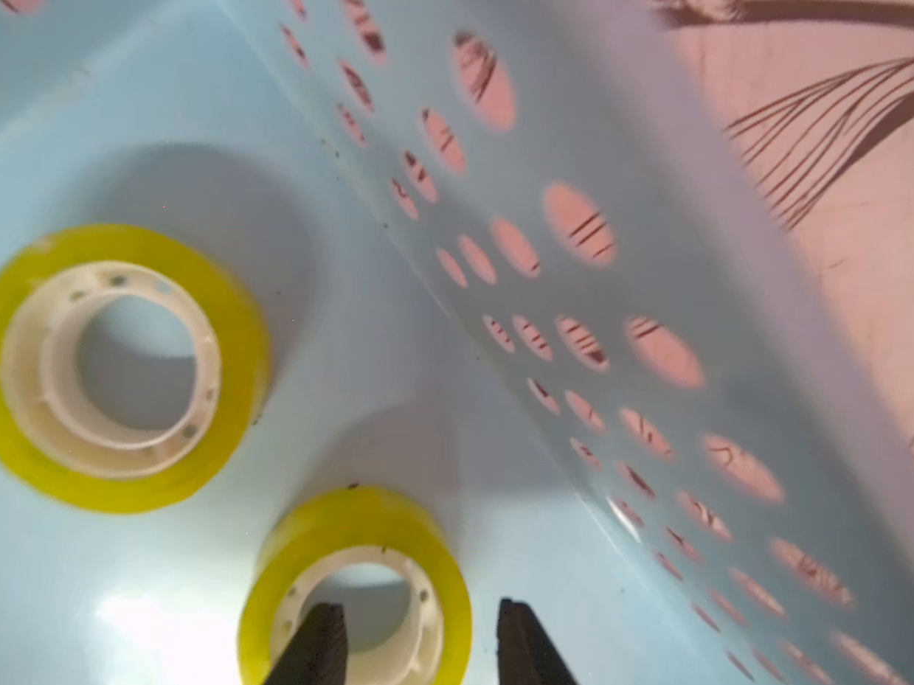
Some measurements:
Input: Tool tip moves 1.3 inches along its heading. Still short of the yellow roll seen at <86, 265> afterwards?
Output: Nope.
Input: Does the yellow roll seen at <86, 265> sit on the left-hand side of the gripper in this picture?
Output: Yep.
